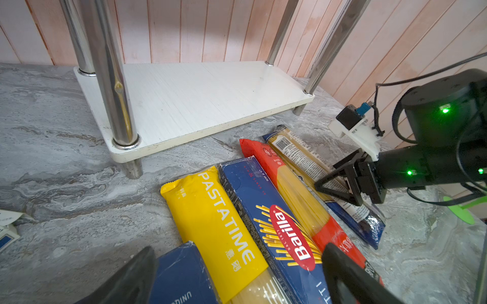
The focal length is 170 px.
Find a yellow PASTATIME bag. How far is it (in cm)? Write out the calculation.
Position in the image: (207, 219)
Endpoints: (185, 177), (243, 288)
Apparent size = √((243 − 185)² + (288 − 177)²) = 125 px
Actual size ≈ 14.7 cm
Depth = focal length × actual size / apparent size = 170 × 14.7 / 125 = 20.0 cm
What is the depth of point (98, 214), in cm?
21.1
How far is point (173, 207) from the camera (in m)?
0.23
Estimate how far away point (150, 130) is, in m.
0.23
